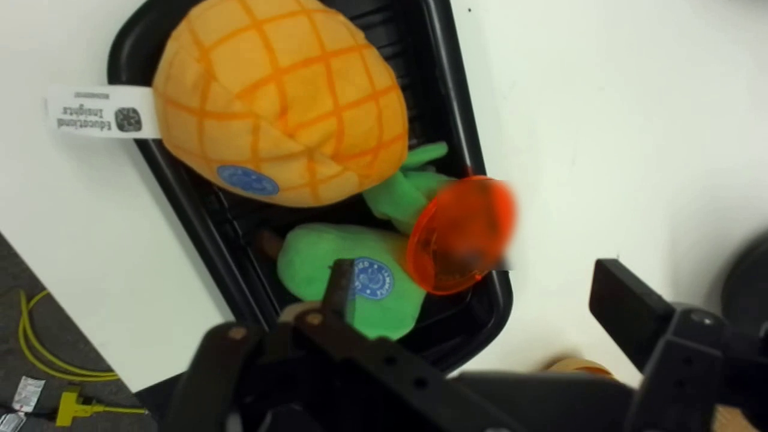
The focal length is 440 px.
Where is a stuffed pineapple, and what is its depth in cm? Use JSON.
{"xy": [288, 102], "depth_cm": 13.8}
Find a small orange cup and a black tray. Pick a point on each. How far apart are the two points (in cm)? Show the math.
Small orange cup: pixel (462, 234), depth ≈ 22.0 cm
Black tray: pixel (458, 96), depth ≈ 20.8 cm
Difference in the image plane ≈ 6.6 cm
Depth difference = 22.0 - 20.8 = 1.2 cm
Straight-line distance = sqrt(difference in the image plane^2 + depth difference^2) = sqrt(6.6^2 + 1.2^2) = 6.7 cm
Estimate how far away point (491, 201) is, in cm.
22.3
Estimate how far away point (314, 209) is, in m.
0.23
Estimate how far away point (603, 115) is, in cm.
27.5
